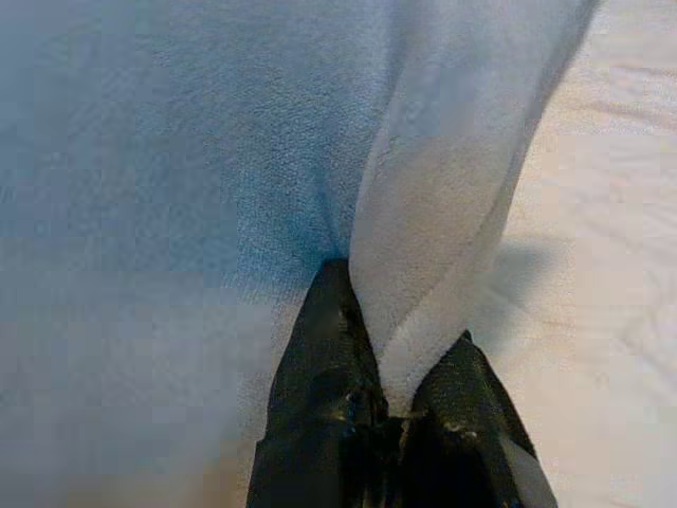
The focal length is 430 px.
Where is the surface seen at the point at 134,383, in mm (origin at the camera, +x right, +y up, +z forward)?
(-46, -30, 98)

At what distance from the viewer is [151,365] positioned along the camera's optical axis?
0.10 m

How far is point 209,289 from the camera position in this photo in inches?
3.87

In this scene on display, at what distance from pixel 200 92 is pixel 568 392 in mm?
237

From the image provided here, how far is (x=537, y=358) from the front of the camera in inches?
9.89

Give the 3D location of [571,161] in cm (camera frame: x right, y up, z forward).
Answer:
(22.5, 8.8, 40.7)

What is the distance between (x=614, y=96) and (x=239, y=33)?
1.795ft

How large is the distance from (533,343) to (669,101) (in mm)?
387

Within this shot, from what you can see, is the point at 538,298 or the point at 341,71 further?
the point at 538,298

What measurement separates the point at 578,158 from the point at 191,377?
42.5cm

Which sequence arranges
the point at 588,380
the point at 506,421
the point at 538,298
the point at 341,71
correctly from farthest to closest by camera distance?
the point at 538,298
the point at 588,380
the point at 341,71
the point at 506,421

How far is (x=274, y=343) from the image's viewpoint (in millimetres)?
97

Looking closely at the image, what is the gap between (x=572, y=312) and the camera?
272 mm

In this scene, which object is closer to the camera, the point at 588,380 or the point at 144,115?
the point at 144,115

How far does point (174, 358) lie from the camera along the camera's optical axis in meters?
0.10

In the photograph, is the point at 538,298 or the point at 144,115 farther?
the point at 538,298

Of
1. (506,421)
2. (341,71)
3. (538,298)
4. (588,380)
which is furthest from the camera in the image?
(538,298)

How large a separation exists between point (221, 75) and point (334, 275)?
0.156 feet

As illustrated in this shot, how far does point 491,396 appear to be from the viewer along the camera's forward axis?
6.2cm

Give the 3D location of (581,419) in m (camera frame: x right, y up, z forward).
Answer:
(0.126, -0.085, 0.220)

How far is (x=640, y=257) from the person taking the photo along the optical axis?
29.8cm

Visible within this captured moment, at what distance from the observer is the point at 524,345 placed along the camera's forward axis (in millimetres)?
260
